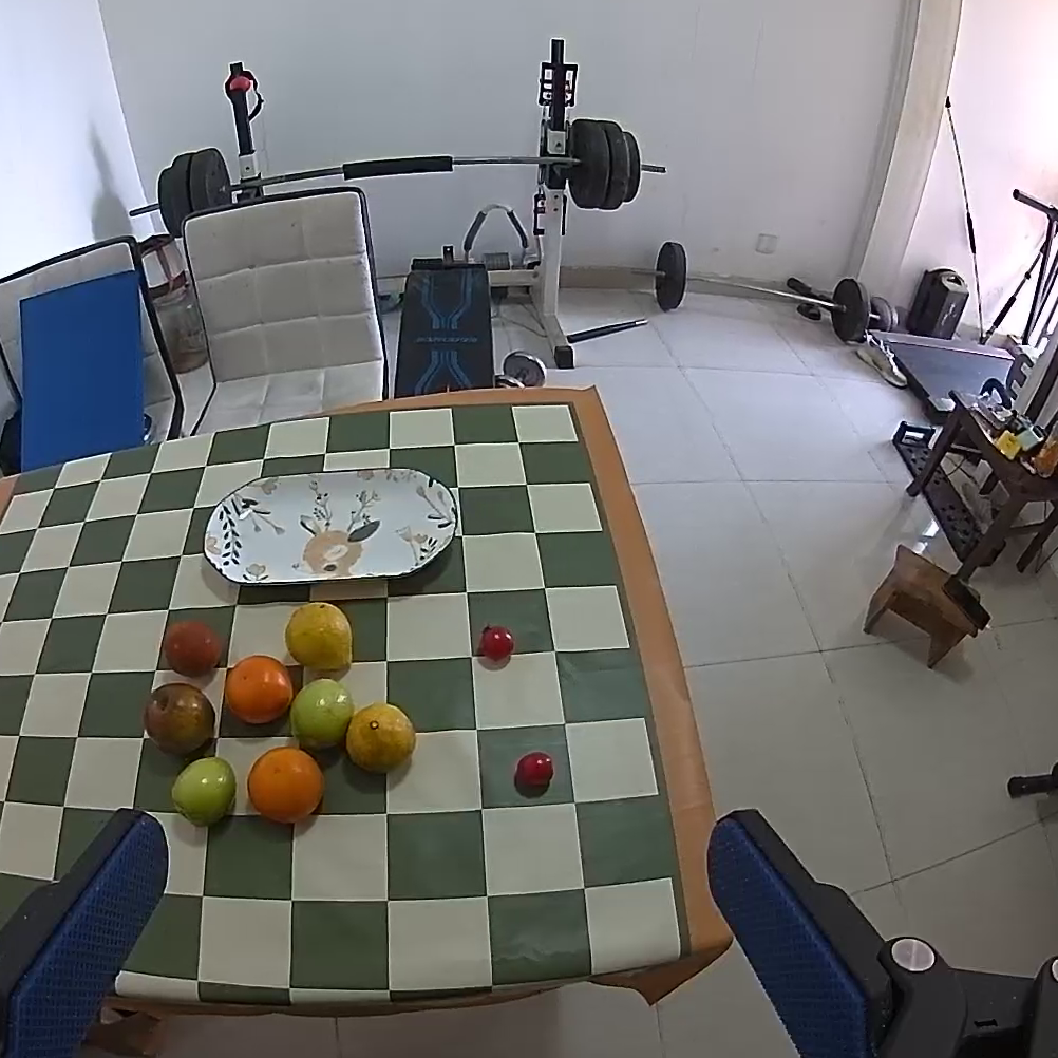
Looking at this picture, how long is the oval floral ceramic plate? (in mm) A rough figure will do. 276 millimetres
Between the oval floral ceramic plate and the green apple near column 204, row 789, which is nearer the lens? The green apple
